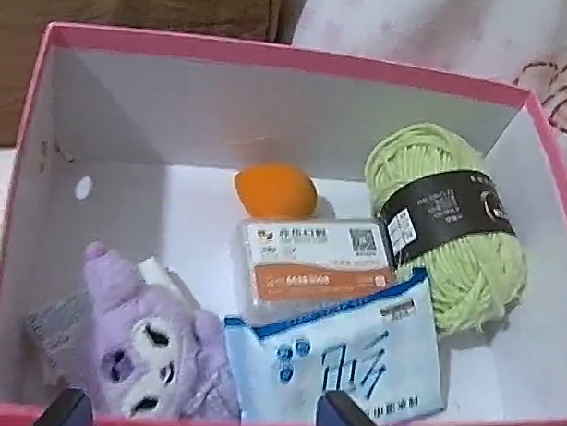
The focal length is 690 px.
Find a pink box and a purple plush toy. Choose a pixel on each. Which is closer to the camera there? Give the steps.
Pink box: at (140, 126), depth ≈ 39.9 cm
Purple plush toy: at (161, 364), depth ≈ 31.1 cm
Comparison: 31.1 < 39.9
Answer: purple plush toy
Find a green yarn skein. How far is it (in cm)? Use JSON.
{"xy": [478, 276], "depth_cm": 34.7}
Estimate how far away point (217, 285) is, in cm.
39.1
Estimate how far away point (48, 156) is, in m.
0.391
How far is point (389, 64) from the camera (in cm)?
35.7
